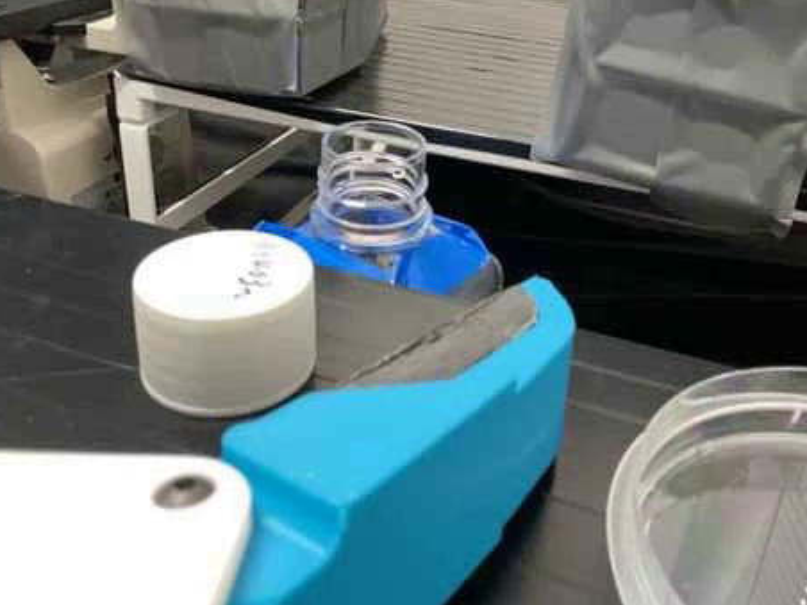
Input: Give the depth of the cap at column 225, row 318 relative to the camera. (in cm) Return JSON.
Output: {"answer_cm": 16.3}
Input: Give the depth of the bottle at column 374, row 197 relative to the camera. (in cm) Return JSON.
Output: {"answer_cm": 25.6}
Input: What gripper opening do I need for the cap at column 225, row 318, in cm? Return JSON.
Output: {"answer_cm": 3.9}
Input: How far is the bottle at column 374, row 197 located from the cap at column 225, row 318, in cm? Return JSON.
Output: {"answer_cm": 10.0}
